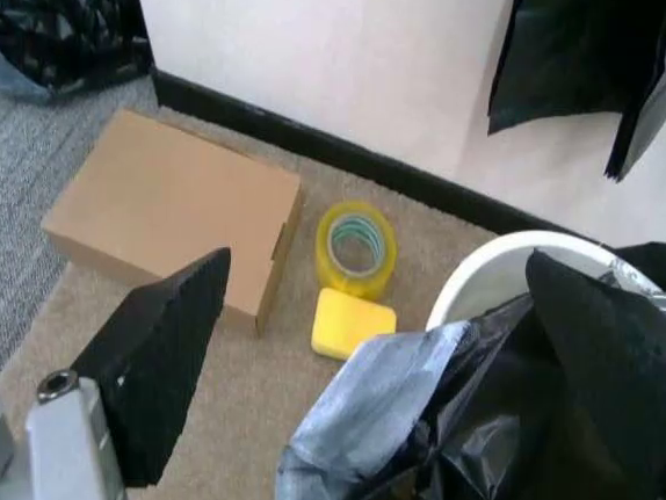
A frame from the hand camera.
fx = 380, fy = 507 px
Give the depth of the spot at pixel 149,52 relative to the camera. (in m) 0.704
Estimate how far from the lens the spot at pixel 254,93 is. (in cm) 62.1
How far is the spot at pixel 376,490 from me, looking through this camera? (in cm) 21.2
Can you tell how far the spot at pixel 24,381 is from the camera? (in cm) 46.2
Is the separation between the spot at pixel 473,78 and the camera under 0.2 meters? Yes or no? No
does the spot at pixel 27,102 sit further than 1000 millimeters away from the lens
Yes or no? No
